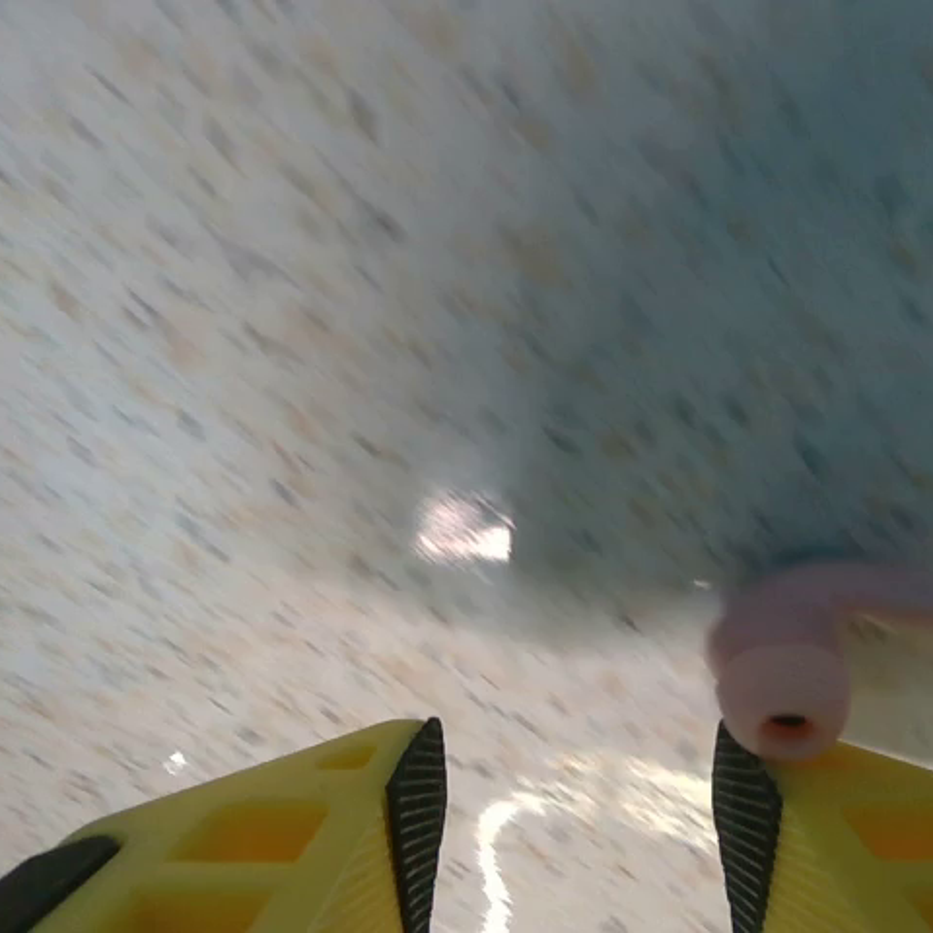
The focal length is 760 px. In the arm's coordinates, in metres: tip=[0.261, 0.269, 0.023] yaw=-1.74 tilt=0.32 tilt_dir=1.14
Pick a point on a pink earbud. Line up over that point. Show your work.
Pink earbud: at (772, 650)
Spot straight below the gripper: (607, 689)
Error right in the picture ≈ 0.022 m
Error up in the picture ≈ 0.021 m
Picture right, in the arm's axes = (cos(yaw), sin(yaw)) = (cos(-1.74), sin(-1.74)) = (-0.168, -0.986)
Picture up, in the arm's axes = (-sin(yaw), cos(yaw)) = (0.986, -0.168)
Move = error right × picture right + error up × picture up = 0.022 × (-0.168, -0.986) + 0.021 × (0.986, -0.168) = (0.017, -0.025) m
New position = tip + move = (0.261, 0.269) + (0.017, -0.025) = (0.278, 0.244) m
Length of the move = √(0.017² + (-0.025)²) = 0.030 m
Lined up already (within 0.02 m)? 0.030 ≥ 0.02, so no
